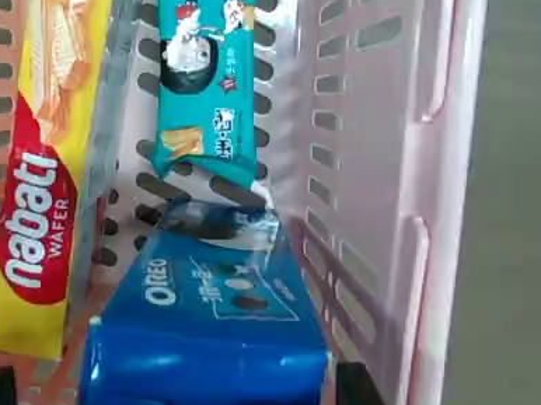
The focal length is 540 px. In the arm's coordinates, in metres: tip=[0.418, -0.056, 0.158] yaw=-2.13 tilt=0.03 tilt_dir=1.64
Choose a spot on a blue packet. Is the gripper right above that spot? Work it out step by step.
Blue packet: pixel (202, 377)
Spot straight below the gripper: (181, 367)
Gap right in the picture ≈ 0.007 m
Gap up in the picture ≈ 0.007 m
Picture right, in the arm's axes = (cos(yaw), sin(yaw)) = (cos(-2.13), sin(-2.13)) = (-0.531, -0.848)
Picture up, in the arm's axes = (-sin(yaw), cos(yaw)) = (0.848, -0.531)
Move = gap right · picture right + gap up · picture up = 0.007 · (-0.531, -0.848) + 0.007 · (0.848, -0.531) = (0.002, -0.010) m
New position = tip + move = (0.418, -0.056) + (0.002, -0.010) = (0.420, -0.066) m
Distance to move = √(0.002² + (-0.010)²) = 0.010 m
Lined up (within 0.02 m)? 0.010 < 0.02, so yes
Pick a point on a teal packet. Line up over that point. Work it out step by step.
Teal packet: pixel (205, 48)
Spot straight below the gripper: (181, 367)
Gap right in the picture ≈ 0.004 m
Gap up in the picture ≈ 0.101 m
Picture right, in the arm's axes = (cos(yaw), sin(yaw)) = (cos(-2.13), sin(-2.13)) = (-0.531, -0.848)
Picture up, in the arm's axes = (-sin(yaw), cos(yaw)) = (0.848, -0.531)
Move = gap right · picture right + gap up · picture up = 0.004 · (-0.531, -0.848) + 0.101 · (0.848, -0.531) = (0.084, -0.057) m
New position = tip + move = (0.418, -0.056) + (0.084, -0.057) = (0.502, -0.113) m
Distance to move = √(0.084² + (-0.057)²) = 0.102 m
Lined up already (within 0.02 m)? 0.102 ≥ 0.02, so no
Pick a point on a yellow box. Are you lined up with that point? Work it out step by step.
Yellow box: pixel (58, 93)
Spot straight below the gripper: (181, 367)
Gap right in the picture ≈ -0.049 m
Gap up in the picture ≈ 0.079 m
Picture right, in the arm's axes = (cos(yaw), sin(yaw)) = (cos(-2.13), sin(-2.13)) = (-0.531, -0.848)
Picture up, in the arm's axes = (-sin(yaw), cos(yaw)) = (0.848, -0.531)
Move = gap right · picture right + gap up · picture up = -0.049 · (-0.531, -0.848) + 0.079 · (0.848, -0.531) = (0.093, 0.000) m
New position = tip + move = (0.418, -0.056) + (0.093, 0.000) = (0.511, -0.056) m
Distance to move = √(0.093² + 0.000²) = 0.093 m
Lined up (within 0.02 m)? 0.093 ≥ 0.02, so no
